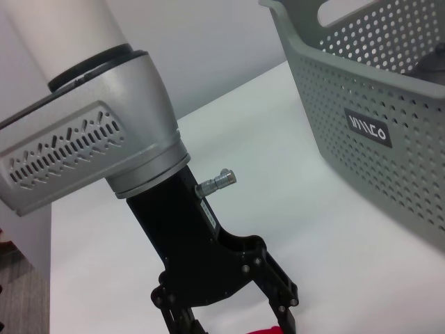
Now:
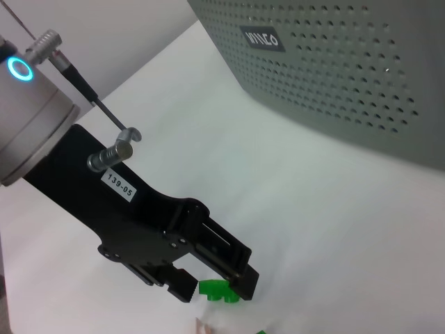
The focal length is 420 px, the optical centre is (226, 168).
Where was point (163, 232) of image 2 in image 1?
moved
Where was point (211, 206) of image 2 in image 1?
hidden
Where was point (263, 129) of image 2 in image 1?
[337, 204]
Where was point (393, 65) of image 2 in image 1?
out of view
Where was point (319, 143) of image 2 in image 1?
[399, 238]
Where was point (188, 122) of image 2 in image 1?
[257, 172]
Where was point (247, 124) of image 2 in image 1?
[320, 192]
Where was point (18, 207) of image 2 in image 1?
[73, 213]
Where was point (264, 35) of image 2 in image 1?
[372, 126]
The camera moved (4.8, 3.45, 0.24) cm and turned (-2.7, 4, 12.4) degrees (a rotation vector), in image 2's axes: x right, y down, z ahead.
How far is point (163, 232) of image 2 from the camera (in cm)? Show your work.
Same point in image 1: it moved, so can't triangulate
Depth ≈ 22.7 cm
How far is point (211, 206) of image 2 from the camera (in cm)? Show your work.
Same point in image 1: hidden, so can't triangulate
Depth ≈ 39.2 cm
